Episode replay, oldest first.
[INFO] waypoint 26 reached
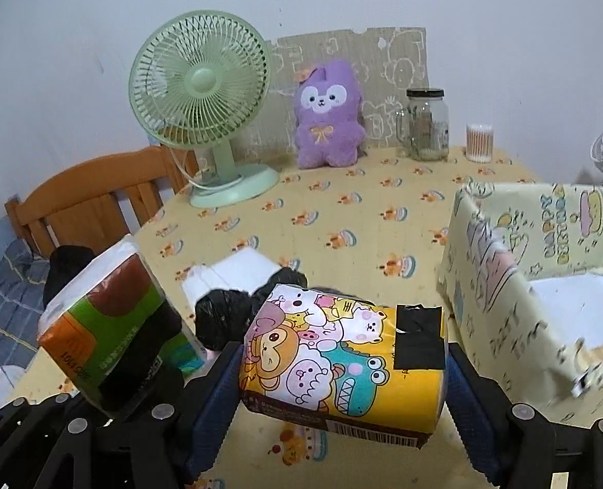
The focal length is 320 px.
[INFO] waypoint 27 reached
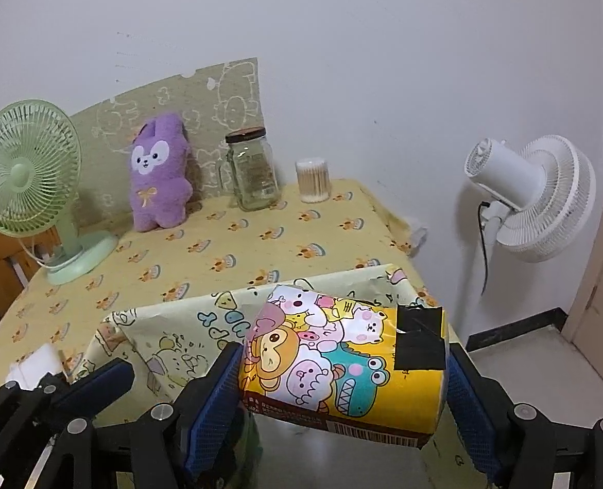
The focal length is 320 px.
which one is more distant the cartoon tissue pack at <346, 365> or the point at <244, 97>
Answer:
The point at <244, 97>
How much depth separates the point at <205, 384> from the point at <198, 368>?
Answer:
10.7 cm
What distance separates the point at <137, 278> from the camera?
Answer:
41.6 cm
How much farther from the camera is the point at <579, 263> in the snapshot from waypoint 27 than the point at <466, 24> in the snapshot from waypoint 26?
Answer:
32.7 cm
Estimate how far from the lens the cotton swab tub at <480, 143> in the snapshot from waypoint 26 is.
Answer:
51.2 cm
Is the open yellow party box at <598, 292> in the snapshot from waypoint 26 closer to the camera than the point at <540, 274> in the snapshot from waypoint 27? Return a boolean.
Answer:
True
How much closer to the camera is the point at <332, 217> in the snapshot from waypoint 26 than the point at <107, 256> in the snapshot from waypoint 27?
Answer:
9.5 cm
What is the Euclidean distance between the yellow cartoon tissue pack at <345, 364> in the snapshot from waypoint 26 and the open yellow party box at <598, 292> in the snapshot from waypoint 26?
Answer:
26.2 cm
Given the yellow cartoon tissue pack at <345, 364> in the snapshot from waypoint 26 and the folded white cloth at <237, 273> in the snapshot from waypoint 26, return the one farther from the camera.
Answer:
The folded white cloth
